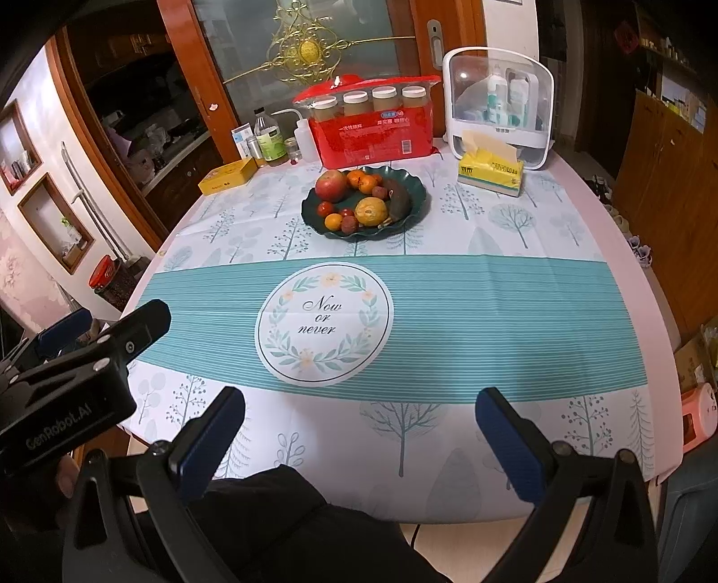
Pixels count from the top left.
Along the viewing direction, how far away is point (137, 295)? About 20.5 inches from the camera.
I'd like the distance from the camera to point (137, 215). I'd say 39.9 inches.
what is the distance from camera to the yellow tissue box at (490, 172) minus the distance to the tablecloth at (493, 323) Approximately 5.1 inches.
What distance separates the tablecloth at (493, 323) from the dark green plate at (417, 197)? Looks like 11.0 inches.
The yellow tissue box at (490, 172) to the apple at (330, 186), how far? Approximately 12.6 inches.
